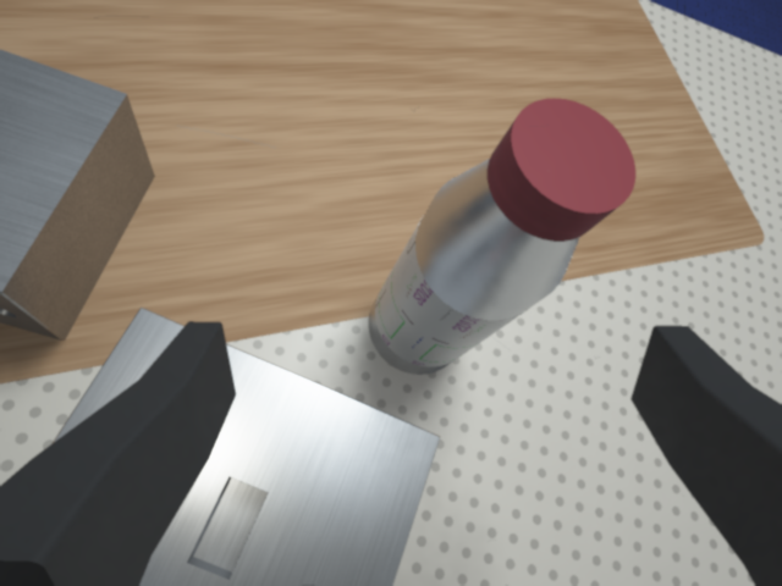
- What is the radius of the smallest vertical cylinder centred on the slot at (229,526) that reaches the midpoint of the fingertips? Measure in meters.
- 0.056 m.
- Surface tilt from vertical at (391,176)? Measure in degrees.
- 90 deg.
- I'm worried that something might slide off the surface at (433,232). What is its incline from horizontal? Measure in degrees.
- 74 deg.
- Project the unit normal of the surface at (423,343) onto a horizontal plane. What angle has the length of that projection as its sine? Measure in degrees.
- 90 deg.
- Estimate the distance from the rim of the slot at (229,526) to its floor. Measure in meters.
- 0.016 m.
